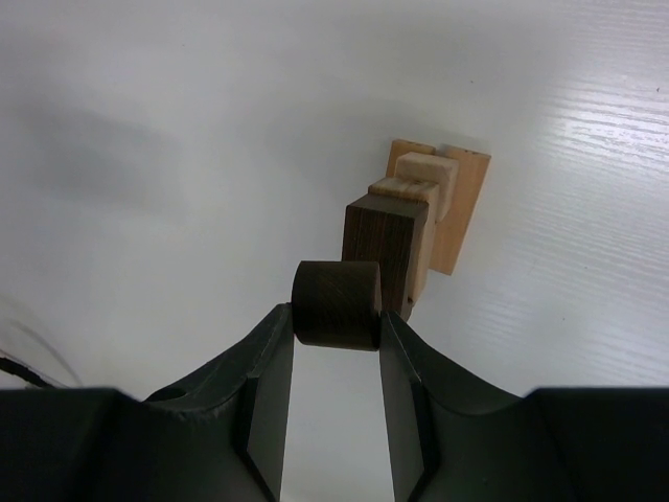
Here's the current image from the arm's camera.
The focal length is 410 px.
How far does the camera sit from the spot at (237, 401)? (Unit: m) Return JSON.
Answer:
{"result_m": 0.068}
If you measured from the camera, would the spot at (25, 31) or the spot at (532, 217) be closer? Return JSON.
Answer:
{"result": "spot at (532, 217)"}
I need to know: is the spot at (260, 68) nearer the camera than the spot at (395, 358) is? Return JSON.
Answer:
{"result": false}
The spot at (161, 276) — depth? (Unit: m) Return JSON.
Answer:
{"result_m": 0.378}
